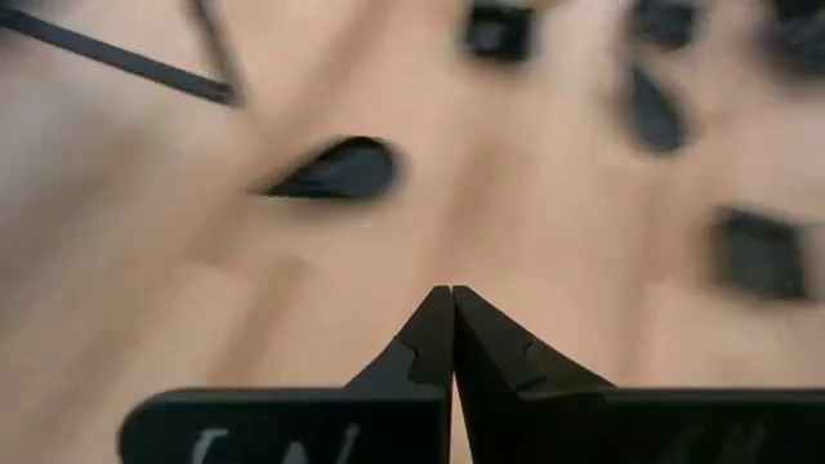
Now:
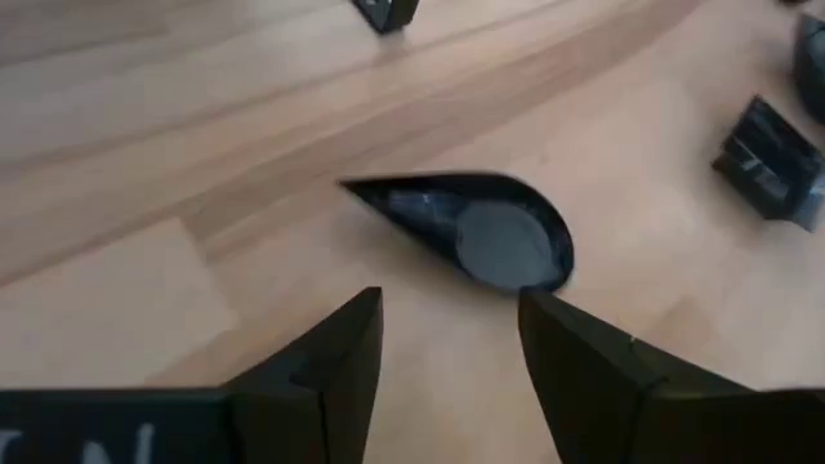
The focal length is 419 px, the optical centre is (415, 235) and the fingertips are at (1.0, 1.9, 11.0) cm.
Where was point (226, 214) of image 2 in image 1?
[212, 245]
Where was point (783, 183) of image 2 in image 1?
[499, 33]
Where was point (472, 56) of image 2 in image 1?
[290, 80]
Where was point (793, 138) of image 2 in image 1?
[491, 1]
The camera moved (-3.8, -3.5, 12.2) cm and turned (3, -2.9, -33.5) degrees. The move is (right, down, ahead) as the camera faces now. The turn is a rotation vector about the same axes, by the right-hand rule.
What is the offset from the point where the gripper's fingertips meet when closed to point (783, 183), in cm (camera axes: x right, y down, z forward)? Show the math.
Match in image 1: (499, 33)
Lens distortion: small
With the camera's turn undone = (499, 33) rotated by (-3, 2.9, 33.5) degrees = (610, 140)
Parallax in x = 610 − 783 = -173 px
Pixels from centre = 610 − 415 = 195 px
Depth = (focal length × move right − pixels from centre × move ahead) ÷ parallax = (419 × (-3.8) − 195 × 12.2) ÷ (-173) = (-1592.2 − 2379) ÷ (-173) = -3971.2 ÷ (-173) = 23.0 cm
Right of the camera ≈ 20.5 cm
Down from the camera ≈ -2.9 cm
Offset = (right, down, depth) − fingertips = (20.5, -2.9, 23.0) − (1.0, 1.9, 11.0) = (19.5, -4.8, 12.0) cm
Between the fingers? no
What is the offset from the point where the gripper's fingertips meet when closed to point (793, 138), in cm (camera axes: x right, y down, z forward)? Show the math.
Match in image 1: (491, 1)
Lens distortion: small
With the camera's turn undone = (491, 1) rotated by (-3, 2.9, 33.5) degrees = (620, 109)
Parallax in x = 620 − 793 = -173 px
Pixels from centre = 620 − 415 = 205 px
Depth = (focal length × move right − pixels from centre × move ahead) ÷ parallax = (419 × (-3.8) − 205 × 12.2) ÷ (-173) = (-1592.2 − 2501) ÷ (-173) = -4093.2 ÷ (-173) = 23.7 cm
Right of the camera ≈ 21.7 cm
Down from the camera ≈ -5.6 cm
Offset = (right, down, depth) − fingertips = (21.7, -5.6, 23.7) − (1.0, 1.9, 11.0) = (20.7, -7.5, 12.7) cm
Between the fingers? no
